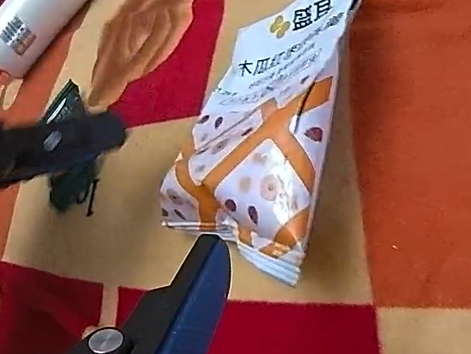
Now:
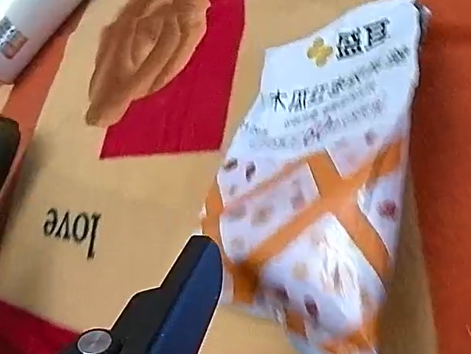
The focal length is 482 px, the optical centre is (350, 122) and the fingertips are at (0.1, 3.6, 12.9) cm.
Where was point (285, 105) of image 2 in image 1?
[250, 71]
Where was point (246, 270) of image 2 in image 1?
[205, 190]
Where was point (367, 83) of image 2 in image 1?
[310, 44]
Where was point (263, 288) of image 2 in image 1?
[217, 202]
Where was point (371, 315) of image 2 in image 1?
[298, 217]
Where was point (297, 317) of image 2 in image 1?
[245, 227]
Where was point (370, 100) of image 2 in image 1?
[309, 55]
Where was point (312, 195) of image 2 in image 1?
[258, 127]
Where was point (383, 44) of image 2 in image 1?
[327, 14]
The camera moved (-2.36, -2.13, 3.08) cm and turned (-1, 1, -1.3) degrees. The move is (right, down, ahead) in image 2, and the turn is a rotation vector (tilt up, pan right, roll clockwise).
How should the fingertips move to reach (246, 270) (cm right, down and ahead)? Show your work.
Same point in image 1: (205, 190)
Lens distortion: small
With the camera's turn undone = (205, 190) rotated by (1, -1, 1.3) degrees = (195, 178)
Shift in y = 178 - 270 = -92 px
Pixels from centre = 178 - 122 = 56 px
Depth = (focal length × move down - pixels from centre × move ahead) / shift = (482 × (-2.13) - 56 × 3.08) / (-92) = (-1026.66 - 172.48) / (-92) = -1199.14 / (-92) = 13.0 cm
Right of the camera ≈ -3.0 cm
Down from the camera ≈ 4.2 cm
Offset = (right, down, depth) - fingertips = (-3.0, 4.2, 13.0) - (0.1, 3.6, 12.9) = (-3.1, 0.6, 0.1) cm
Would the fingertips close on that exact spot? maybe
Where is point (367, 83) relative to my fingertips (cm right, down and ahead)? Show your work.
Same point in image 1: (310, 44)
Lens distortion: small
With the camera's turn undone = (310, 44) rotated by (1, -1, 1.3) degrees = (303, 34)
Shift in x = 303 - 367 = -64 px
Pixels from centre = 303 - 350 = -47 px
Depth = (focal length × move right - pixels from centre × move ahead) / shift = (482 × (-2.36) - (-47) × 3.08) / (-64) = (-1137.52 - (-144.76)) / (-64) = -992.76 / (-64) = 15.5 cm
Right of the camera = (x - centre x) × depth / focal length = (367 - 350) × 15.5 / 482 = 0.5 cm
Down from the camera = (y - centre y) × depth / focal length = (83 - 122) × 15.5 / 482 = -1.3 cm
Offset = (right, down, depth) - fingertips = (0.5, -1.3, 15.5) - (0.1, 3.6, 12.9) = (0.4, -4.9, 2.6) cm
Would the fingertips close on that exact spot? no
